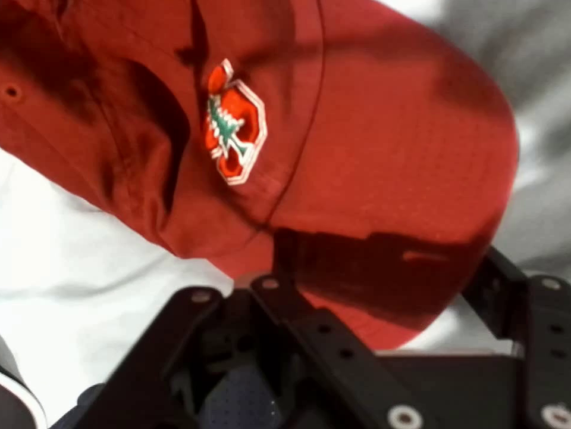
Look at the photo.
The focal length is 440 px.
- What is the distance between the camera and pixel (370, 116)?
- 5.4 in.
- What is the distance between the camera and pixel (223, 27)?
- 6.0 in.
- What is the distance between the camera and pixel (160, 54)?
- 6.9 in.
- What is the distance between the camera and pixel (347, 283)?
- 5.9 in.
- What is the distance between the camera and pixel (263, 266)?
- 6.2 in.
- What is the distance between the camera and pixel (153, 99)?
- 7.1 in.
